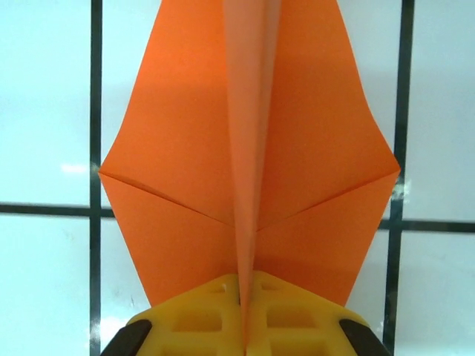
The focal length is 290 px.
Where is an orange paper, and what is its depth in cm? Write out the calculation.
Position in the image: (249, 161)
Edge pixels: (104, 163), (396, 163)
Size in the image = 396 − 104 = 292 px
Physical size ≈ 9.5 cm
Distance = focal length × physical size / size in the image = 290 × 9.5 / 292 = 9.4 cm
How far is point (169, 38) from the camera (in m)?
0.094
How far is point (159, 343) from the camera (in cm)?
5.7
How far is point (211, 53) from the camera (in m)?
0.094
